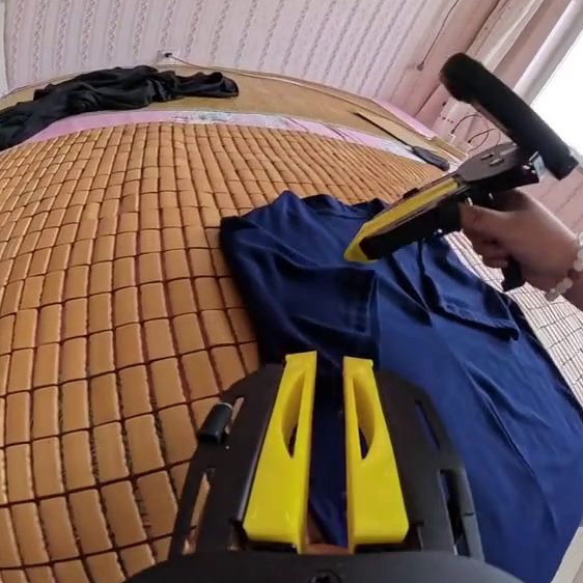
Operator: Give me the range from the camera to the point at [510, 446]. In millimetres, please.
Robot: It's roughly 220 millimetres from the lens.
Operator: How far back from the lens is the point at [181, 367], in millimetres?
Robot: That's 211 millimetres.
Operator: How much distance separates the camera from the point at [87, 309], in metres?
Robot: Approximately 0.229 metres.
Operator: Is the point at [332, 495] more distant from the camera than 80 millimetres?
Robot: Yes.
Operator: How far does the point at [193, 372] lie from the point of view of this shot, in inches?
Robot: It's about 8.3 inches away.
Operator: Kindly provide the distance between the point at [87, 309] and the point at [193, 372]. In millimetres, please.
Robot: Roughly 120 millimetres.
